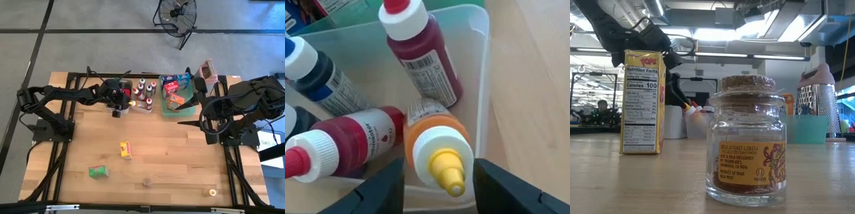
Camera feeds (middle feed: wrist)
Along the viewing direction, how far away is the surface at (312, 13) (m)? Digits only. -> 0.252
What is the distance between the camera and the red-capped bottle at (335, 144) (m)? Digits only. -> 0.141
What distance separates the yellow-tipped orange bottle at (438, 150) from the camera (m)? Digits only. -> 0.113
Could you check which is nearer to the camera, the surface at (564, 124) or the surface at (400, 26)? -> surface at (400, 26)
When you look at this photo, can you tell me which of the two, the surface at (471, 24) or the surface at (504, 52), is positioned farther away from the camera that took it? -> surface at (504, 52)
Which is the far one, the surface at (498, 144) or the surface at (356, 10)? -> surface at (356, 10)
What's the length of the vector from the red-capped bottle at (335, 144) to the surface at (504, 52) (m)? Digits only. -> 0.166
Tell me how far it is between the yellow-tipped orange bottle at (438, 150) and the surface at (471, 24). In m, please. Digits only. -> 0.106
